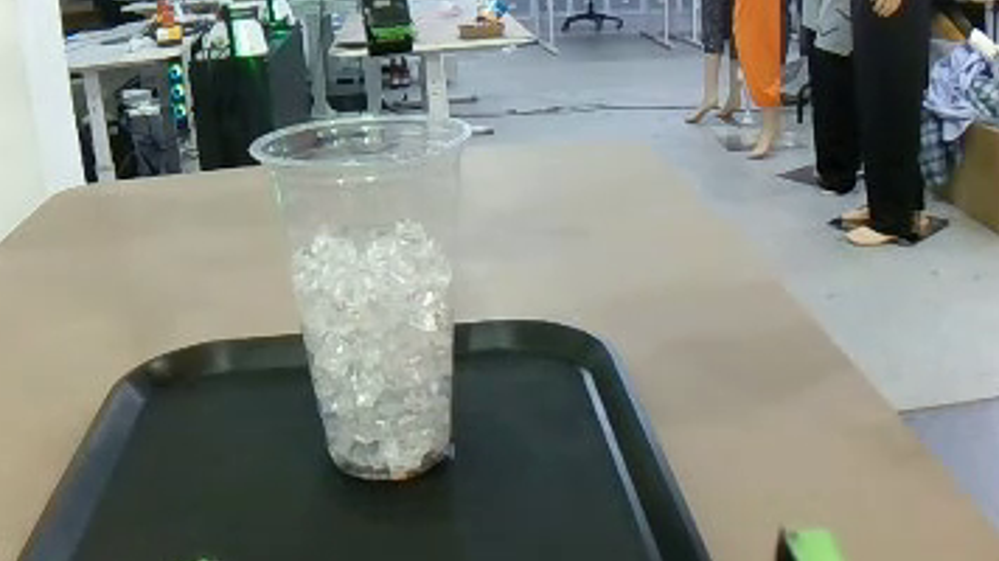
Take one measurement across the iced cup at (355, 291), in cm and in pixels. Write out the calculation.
Real size ≈ 15.2 cm
Edges: (348, 471), (363, 115)
Size in pixels = √((363 - 348)² + (471 - 115)²) = 356 px
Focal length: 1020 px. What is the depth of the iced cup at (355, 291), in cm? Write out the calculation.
Depth = focal length · real size / size in pixels = 1020 · 15.2 / 356 = 43.6 cm
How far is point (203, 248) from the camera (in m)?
0.755
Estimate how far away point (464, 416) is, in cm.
46.9
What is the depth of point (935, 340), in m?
2.473
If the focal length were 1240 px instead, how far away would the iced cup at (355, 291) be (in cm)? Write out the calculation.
Depth = focal length · real size / size in pixels = 1240 · 15.2 / 356 = 52.9 cm
